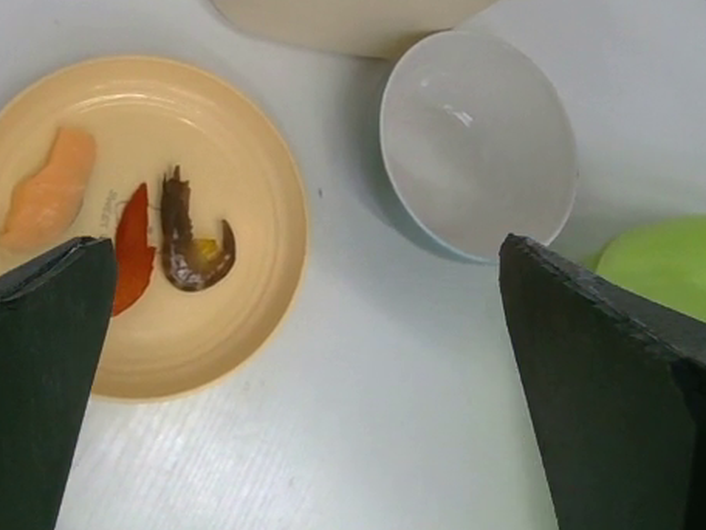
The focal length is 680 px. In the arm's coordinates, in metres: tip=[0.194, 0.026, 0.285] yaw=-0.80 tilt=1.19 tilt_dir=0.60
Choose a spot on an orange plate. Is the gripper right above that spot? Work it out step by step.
Orange plate: at (234, 318)
Where the gripper would land: (125, 318)
Offset right in the picture ≈ 0.064 m
Offset up in the picture ≈ 0.002 m
Picture right, in the arm's axes = (cos(yaw), sin(yaw)) = (cos(-0.80), sin(-0.80)) = (0.697, -0.717)
Picture up, in the arm's axes = (-sin(yaw), cos(yaw)) = (0.717, 0.697)
Move = offset right × picture right + offset up × picture up = 0.064 × (0.697, -0.717) + 0.002 × (0.717, 0.697) = (0.046, -0.044) m
Goal = tip + move = (0.194, 0.026) + (0.046, -0.044) = (0.240, -0.018) m
Length of the move = √(0.046² + (-0.044)²) = 0.064 m
Lined up (within 0.02 m)? 0.064 ≥ 0.02, so no
